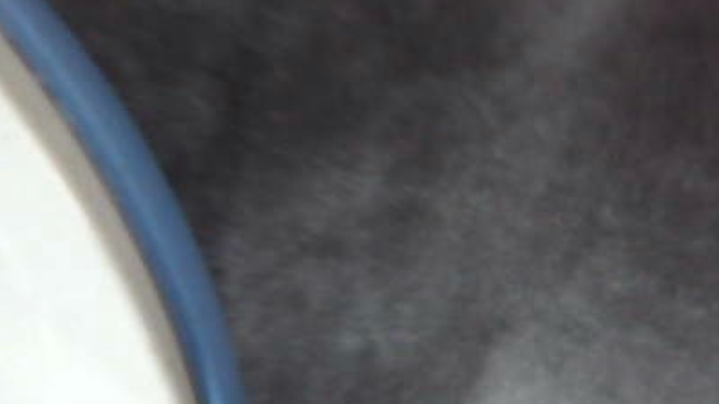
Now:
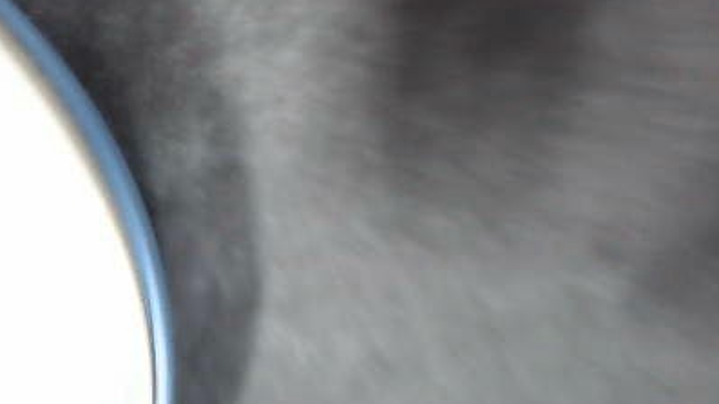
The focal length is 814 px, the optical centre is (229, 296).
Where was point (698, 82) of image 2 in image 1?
out of view
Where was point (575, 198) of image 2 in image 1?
out of view
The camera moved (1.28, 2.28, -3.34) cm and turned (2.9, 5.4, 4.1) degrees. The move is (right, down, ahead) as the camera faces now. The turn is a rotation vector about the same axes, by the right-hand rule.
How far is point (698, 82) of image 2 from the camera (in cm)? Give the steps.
Match in image 1: out of view, so can't triangulate
Depth by eye ≈ 14.2 cm
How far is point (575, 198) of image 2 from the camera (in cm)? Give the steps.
Match in image 1: out of view, so can't triangulate
Depth by eye ≈ 15.5 cm
